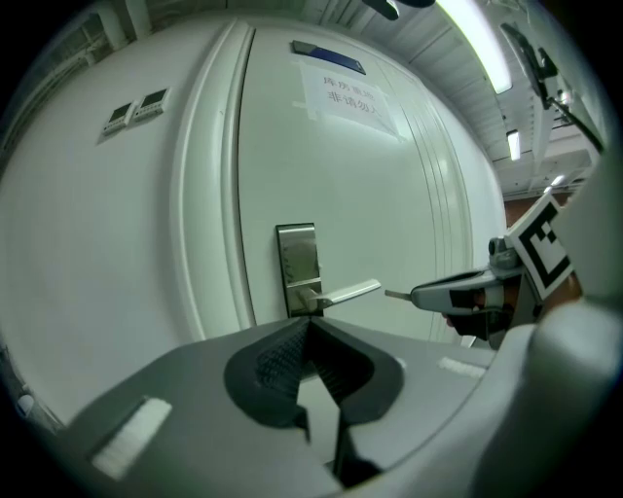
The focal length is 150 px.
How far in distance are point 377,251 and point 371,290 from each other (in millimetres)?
119

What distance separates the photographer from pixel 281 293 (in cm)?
24.3

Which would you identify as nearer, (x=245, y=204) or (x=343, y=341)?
(x=343, y=341)

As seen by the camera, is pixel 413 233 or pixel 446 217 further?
pixel 446 217

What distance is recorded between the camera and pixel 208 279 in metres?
0.195

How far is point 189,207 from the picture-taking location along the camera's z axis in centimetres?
18.1

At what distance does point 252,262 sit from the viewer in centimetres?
22.8

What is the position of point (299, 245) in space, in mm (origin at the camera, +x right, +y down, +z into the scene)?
(-21, -5, 247)

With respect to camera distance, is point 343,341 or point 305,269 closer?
point 343,341

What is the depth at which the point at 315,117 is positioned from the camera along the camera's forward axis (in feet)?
0.872

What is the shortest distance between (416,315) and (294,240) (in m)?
0.438

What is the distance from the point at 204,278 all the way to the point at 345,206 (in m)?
0.280

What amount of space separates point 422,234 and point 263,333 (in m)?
0.482

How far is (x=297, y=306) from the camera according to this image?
243 millimetres

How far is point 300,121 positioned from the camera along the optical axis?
0.254m

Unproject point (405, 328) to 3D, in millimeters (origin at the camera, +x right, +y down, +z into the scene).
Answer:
(276, 237, 360)

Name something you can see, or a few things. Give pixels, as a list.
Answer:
- blue sign [329, 55]
- paper notice [349, 95]

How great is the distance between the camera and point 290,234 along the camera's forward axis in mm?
243
